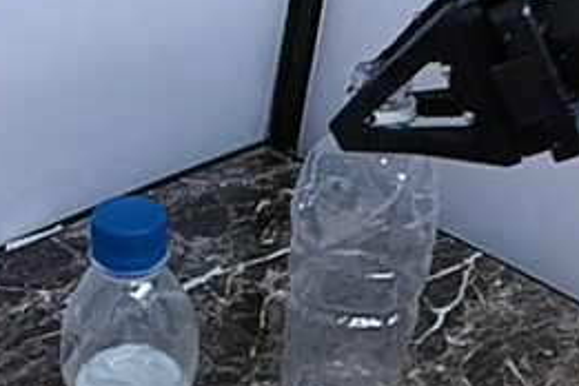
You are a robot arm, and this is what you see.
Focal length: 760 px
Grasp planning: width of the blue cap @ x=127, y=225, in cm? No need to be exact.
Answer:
Maybe 3 cm.
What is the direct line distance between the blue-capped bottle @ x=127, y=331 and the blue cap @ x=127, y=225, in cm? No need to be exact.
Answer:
Just about 4 cm.
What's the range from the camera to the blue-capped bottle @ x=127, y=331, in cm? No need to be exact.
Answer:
Approximately 30 cm.
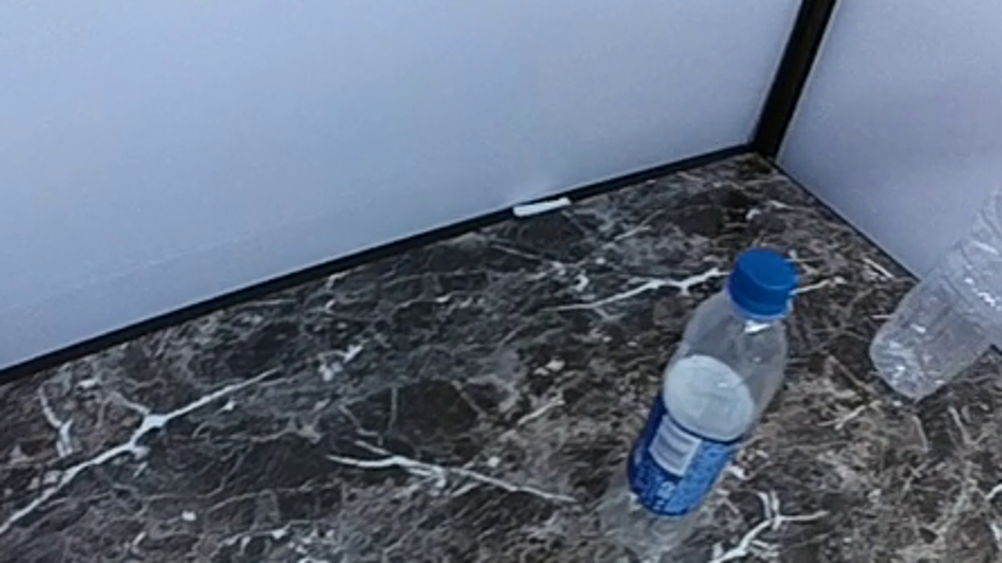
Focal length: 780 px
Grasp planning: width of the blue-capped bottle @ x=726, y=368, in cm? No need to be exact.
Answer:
Maybe 5 cm.
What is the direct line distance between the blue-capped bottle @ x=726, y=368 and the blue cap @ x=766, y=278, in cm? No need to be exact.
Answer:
Just about 5 cm.
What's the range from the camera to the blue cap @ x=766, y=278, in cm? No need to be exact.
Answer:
Approximately 35 cm.
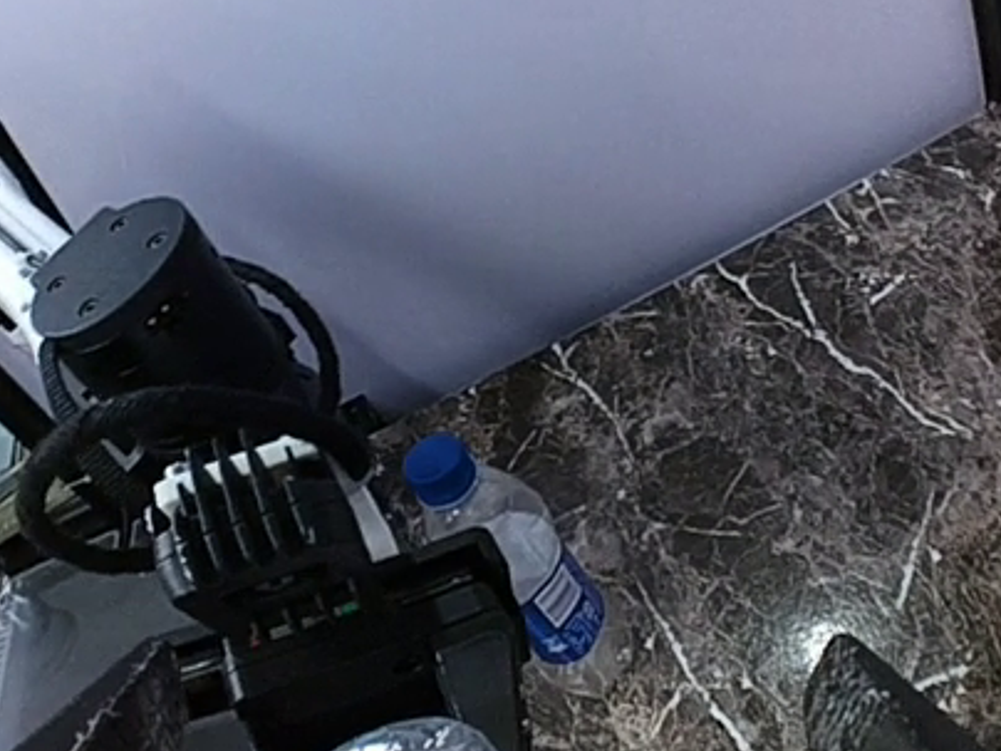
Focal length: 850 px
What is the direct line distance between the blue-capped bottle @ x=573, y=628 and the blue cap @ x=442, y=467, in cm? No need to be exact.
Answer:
Just about 14 cm.
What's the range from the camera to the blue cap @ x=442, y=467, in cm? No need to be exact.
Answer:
Approximately 37 cm.
